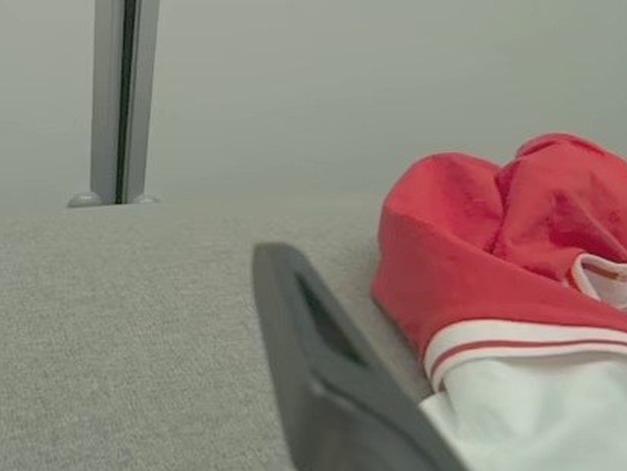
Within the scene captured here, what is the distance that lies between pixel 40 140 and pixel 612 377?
24.17 inches

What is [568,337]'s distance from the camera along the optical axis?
1.010 feet

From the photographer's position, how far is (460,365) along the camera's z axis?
1.023 ft

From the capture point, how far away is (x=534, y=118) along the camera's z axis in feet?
3.21

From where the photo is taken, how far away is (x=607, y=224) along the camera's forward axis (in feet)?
1.36

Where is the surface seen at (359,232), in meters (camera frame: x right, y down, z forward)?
(0.027, -0.002, 0.494)

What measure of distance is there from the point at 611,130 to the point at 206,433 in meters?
0.87

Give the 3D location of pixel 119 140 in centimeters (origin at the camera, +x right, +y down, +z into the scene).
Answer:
(-21.0, -10.4, 79.4)

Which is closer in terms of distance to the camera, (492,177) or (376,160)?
(492,177)

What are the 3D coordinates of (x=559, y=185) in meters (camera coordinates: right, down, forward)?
(0.111, -0.024, 0.387)

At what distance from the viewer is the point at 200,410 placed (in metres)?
0.30

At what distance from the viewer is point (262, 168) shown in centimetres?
86.5

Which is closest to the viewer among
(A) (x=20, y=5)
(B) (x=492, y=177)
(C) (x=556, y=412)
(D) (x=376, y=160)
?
(C) (x=556, y=412)

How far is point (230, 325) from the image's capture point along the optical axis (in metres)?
0.36

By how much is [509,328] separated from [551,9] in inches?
27.58

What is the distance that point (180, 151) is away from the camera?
0.81 metres

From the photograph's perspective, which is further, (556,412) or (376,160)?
(376,160)

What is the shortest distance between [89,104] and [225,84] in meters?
0.15

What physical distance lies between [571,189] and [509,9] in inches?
22.48

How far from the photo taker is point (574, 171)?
0.41 metres

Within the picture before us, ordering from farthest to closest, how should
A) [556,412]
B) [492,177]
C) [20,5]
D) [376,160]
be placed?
[376,160] > [20,5] > [492,177] > [556,412]

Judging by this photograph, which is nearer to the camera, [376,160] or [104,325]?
[104,325]

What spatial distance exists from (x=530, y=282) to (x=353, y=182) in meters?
0.60
